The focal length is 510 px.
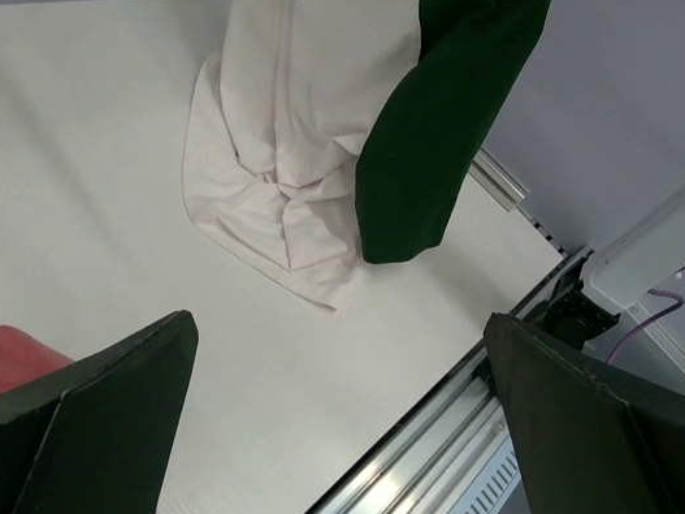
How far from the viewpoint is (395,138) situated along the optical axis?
0.508 m

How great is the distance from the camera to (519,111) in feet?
2.792

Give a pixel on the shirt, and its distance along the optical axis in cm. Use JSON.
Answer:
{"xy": [308, 104], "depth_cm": 58.9}

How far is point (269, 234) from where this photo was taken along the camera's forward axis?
0.600 meters

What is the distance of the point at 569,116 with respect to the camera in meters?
0.802

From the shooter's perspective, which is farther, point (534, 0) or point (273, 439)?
point (273, 439)

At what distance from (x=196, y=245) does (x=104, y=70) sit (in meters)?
0.282

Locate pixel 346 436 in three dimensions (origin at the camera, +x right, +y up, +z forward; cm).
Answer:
(0.4, -17.9, 50.7)

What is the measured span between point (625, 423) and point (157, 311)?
0.478 metres

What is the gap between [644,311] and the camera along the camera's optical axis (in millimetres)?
838

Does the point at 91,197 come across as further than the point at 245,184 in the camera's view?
No

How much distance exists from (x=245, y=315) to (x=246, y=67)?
1.115 ft

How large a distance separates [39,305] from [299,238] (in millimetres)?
276

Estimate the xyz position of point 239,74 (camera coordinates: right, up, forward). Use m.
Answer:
(-0.138, 0.244, 0.677)

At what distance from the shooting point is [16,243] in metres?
0.476

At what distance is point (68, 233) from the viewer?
0.503 meters

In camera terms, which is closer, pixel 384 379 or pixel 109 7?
pixel 384 379

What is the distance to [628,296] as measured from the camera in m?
0.530
